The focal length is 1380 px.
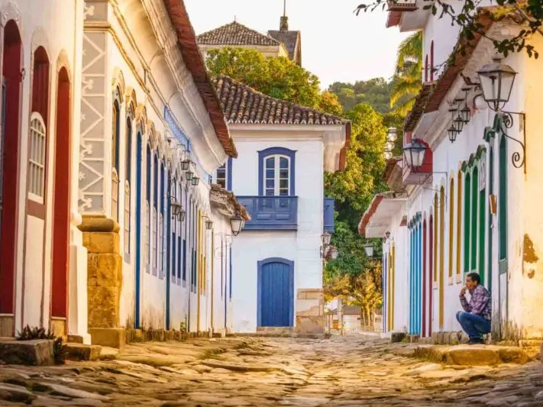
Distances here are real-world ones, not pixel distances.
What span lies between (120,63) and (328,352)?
8656 mm

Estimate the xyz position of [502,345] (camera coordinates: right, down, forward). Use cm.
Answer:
(273, 168, 1620)

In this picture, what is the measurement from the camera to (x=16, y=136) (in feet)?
40.2

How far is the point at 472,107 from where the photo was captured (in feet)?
69.2

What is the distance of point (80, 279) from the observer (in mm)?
14836

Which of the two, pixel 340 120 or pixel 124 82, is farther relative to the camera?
pixel 340 120

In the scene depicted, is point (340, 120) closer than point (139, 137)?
No

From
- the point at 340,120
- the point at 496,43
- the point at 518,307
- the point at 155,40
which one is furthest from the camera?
the point at 340,120

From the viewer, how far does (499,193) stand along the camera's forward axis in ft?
60.2

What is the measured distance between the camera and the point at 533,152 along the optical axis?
16.8 meters

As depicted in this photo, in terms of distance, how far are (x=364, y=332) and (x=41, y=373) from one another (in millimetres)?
55390

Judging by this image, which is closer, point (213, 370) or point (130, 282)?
point (213, 370)

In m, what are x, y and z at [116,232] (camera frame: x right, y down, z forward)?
(-1.83, 0.34, 16.28)

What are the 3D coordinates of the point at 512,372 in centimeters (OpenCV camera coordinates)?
(214, 151, 1220)

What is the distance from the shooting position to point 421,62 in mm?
35383

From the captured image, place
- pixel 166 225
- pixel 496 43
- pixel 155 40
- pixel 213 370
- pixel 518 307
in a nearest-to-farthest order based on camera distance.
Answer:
pixel 496 43 < pixel 213 370 < pixel 518 307 < pixel 155 40 < pixel 166 225

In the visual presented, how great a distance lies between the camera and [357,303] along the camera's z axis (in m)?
71.7

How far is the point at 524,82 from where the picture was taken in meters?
16.9

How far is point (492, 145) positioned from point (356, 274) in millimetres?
44986

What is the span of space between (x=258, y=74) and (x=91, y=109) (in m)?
40.6

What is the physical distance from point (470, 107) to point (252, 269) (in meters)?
25.3

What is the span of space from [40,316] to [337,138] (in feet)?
111

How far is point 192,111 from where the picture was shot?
2727 centimetres
